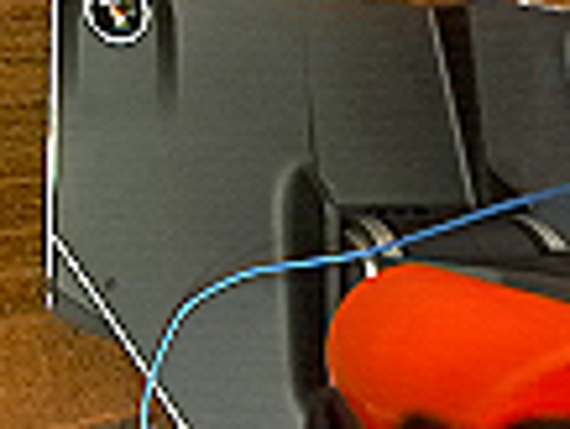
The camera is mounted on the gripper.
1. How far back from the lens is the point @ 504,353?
roughly 11.4 cm
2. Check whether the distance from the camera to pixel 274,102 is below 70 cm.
yes
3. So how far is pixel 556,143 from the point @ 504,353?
roughly 50.2 cm
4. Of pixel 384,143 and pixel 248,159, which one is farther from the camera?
pixel 384,143
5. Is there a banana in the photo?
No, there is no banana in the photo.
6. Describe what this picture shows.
A blurry close-up shows a dark grey object on a brown wood-like surface, with a thin blue cable curving across it and a rounded bright orange-red object at the lower right.
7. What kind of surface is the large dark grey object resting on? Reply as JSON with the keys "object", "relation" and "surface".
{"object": "large dark grey object", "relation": "on", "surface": "brown wood-like surface"}
